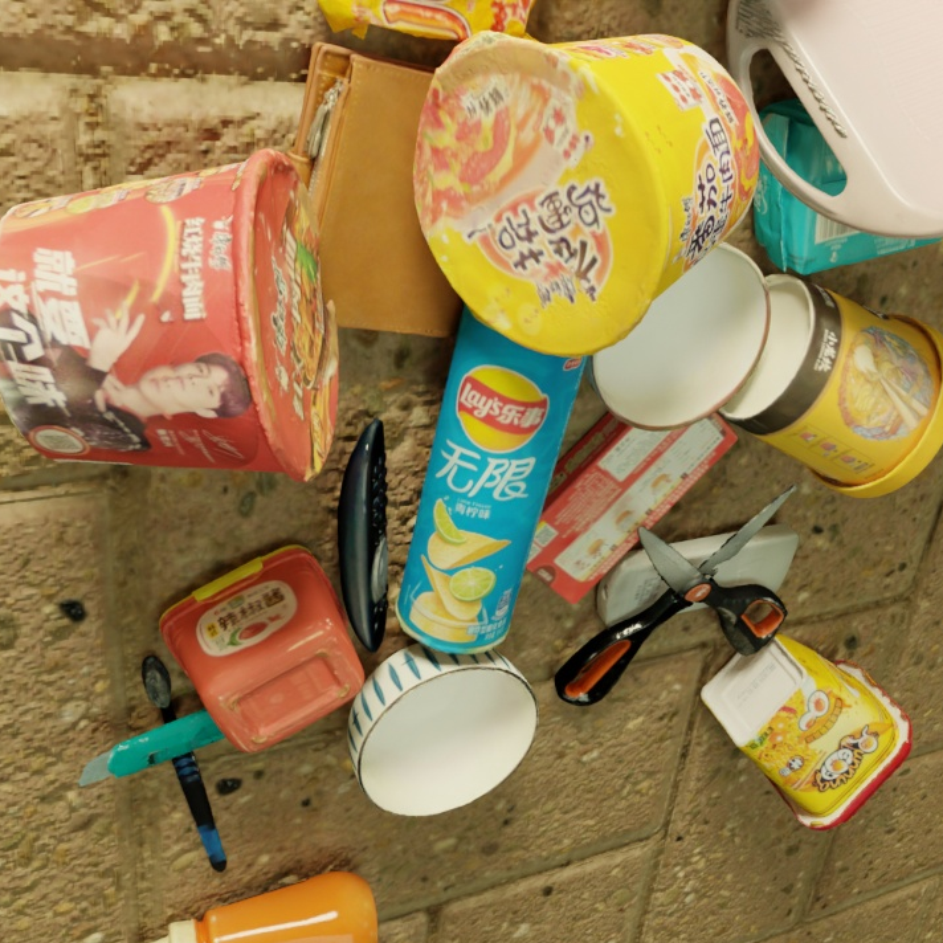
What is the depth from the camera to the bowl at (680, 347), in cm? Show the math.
Edge pixels: (612, 414), (764, 276)
Physical span across the line of sight ≈ 11.6 cm
Apparent span = sqrt((764 - 612)^2 + (414 - 276)^2) = 205 px
Focal length ≈ 1220 px
Depth = focal length * physical span / apparent span = 1220 * 11.6 / 205 = 69.0 cm
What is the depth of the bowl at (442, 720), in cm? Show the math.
Edge pixels: (347, 724), (537, 724)
Physical span across the line of sight ≈ 11.8 cm
Apparent span = 537 - 347 = 190 px
Depth = focal length * physical span / apparent span = 1220 * 11.8 / 190 = 75.8 cm
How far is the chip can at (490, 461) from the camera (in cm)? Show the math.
Edge pixels: (519, 345), (443, 651)
Physical span across the line of sight ≈ 17.2 cm
Apparent span = sqrt((519 - 443)^2 + (651 - 345)^2) = 315 px
Depth = focal length * physical span / apparent span = 1220 * 17.2 / 315 = 66.6 cm
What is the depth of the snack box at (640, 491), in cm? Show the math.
Edge pixels: (720, 417), (549, 587)
Physical span across the line of sight ≈ 15.1 cm
Apparent span = sqrt((720 - 549)^2 + (587 - 417)^2) = 241 px
Depth = focal length * physical span / apparent span = 1220 * 15.1 / 241 = 76.4 cm
